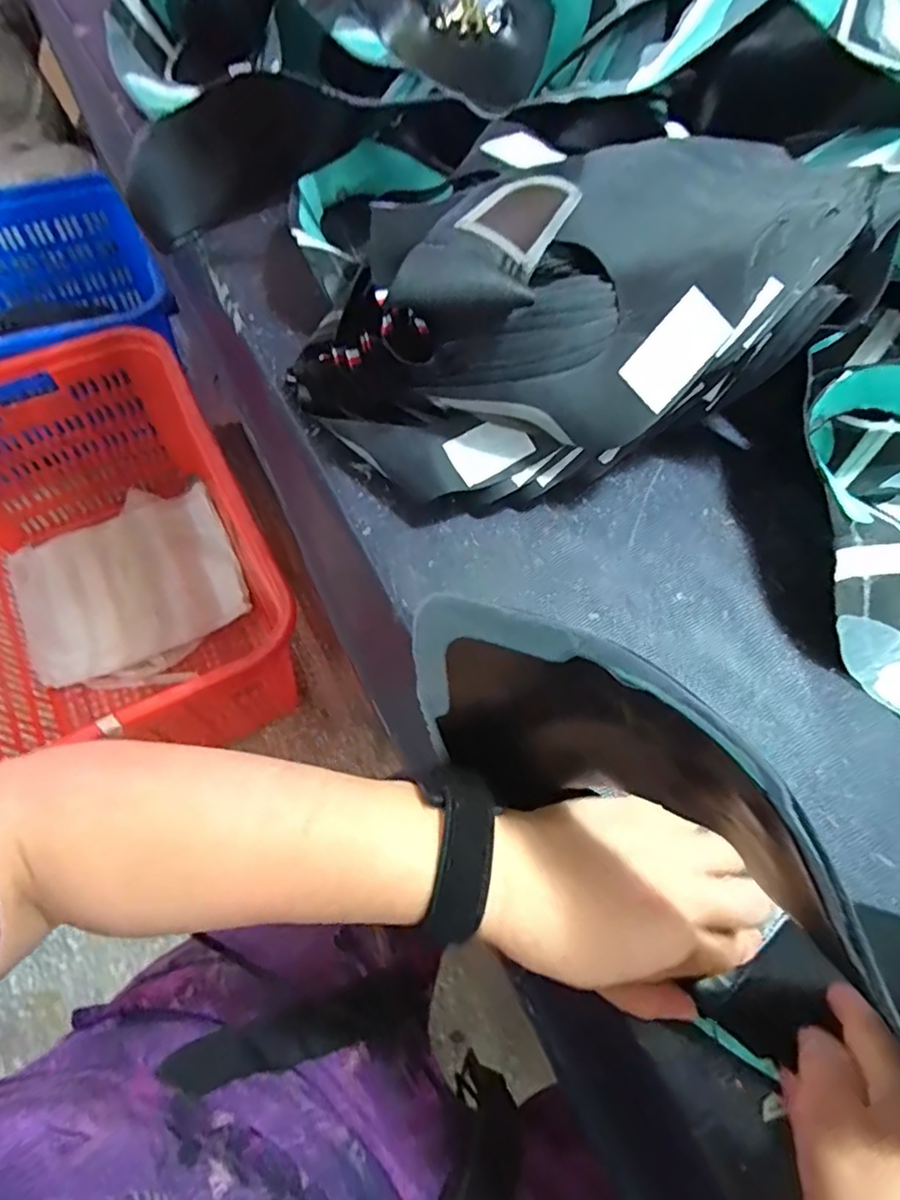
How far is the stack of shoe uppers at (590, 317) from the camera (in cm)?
35.5
